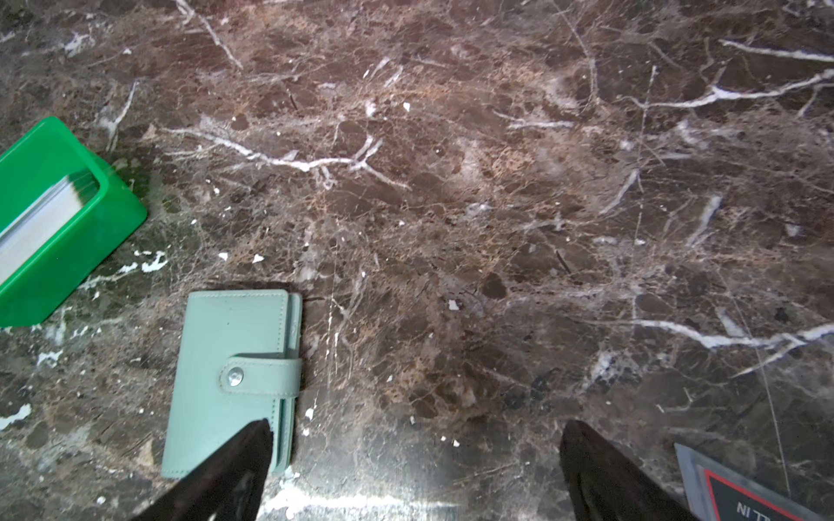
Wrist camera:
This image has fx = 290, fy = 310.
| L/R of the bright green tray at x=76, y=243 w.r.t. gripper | left |
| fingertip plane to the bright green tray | 134 mm |
